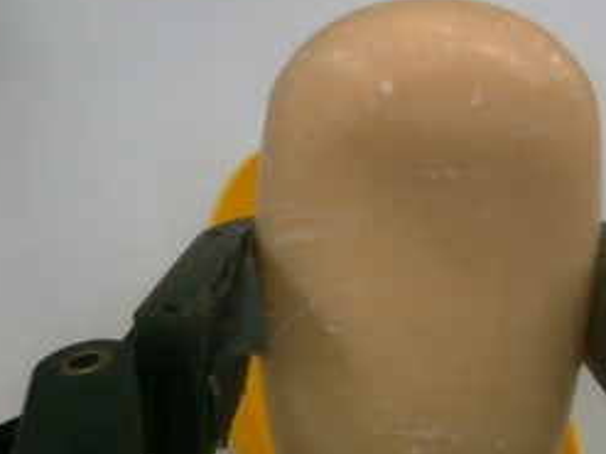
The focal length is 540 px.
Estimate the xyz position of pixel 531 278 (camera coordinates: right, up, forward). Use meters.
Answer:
(0.035, -0.008, 0.078)

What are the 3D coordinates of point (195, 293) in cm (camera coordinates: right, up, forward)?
(-1.4, -0.9, 7.3)

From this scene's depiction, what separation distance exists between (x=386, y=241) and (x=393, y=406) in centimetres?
2.7

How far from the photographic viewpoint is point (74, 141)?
22.3 centimetres

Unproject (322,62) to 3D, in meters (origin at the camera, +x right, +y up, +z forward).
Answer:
(0.003, 0.024, 0.077)

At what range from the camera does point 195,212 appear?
0.676ft

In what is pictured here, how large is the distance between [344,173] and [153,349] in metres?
0.035

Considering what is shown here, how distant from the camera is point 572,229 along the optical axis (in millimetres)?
78

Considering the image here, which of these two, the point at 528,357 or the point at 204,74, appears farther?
the point at 204,74

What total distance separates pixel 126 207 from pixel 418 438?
157 millimetres

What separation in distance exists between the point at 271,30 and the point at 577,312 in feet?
0.651

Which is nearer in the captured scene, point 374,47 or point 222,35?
point 374,47

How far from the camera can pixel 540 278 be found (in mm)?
78

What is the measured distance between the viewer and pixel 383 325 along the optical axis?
0.266ft

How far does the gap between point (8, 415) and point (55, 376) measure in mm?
139

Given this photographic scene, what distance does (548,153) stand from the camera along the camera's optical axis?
2.89 inches

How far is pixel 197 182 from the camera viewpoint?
0.694 feet

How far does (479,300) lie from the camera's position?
7.8cm

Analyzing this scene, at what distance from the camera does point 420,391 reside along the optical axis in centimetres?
8.2
